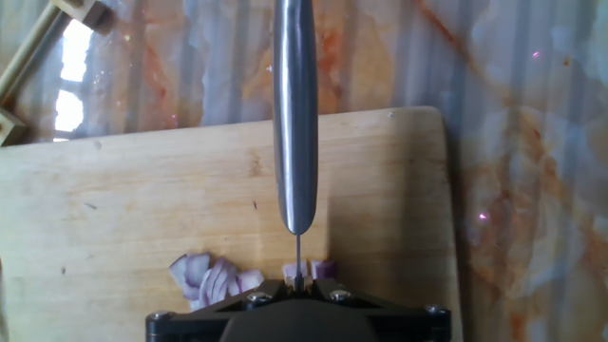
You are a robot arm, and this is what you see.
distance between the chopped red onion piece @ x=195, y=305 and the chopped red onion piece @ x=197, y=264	2.9 centimeters
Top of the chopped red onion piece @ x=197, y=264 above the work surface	2.7 centimeters
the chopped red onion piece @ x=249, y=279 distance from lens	29.5 centimeters
